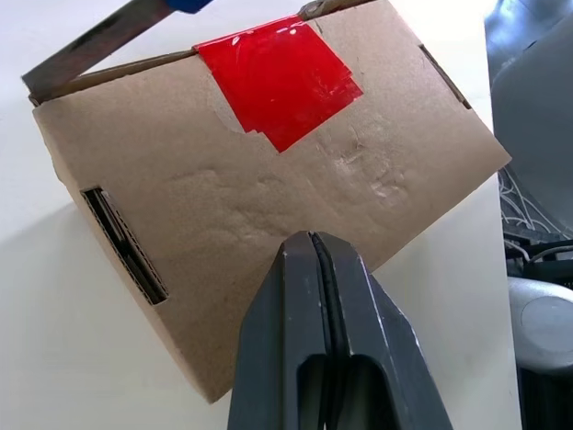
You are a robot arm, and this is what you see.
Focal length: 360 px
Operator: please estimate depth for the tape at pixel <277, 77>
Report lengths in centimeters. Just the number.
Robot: 12.4
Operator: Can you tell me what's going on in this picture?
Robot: A dark gripper is pointed at a brown cardboard box with red tape on it, resting on a white surface, with a metal blade-like object near the top left.
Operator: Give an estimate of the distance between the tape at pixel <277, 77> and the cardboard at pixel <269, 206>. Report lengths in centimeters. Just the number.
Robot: 4.9
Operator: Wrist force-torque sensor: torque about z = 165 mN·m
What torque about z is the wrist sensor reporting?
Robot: The wrist sensor reports a torque of 165 mN·m about z.
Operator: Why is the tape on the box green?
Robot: It's actually red, not green.
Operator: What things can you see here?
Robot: Cardboard box, red tape, dark gripper, metal blade-like object, white table, cables
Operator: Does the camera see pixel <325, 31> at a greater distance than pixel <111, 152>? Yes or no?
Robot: yes
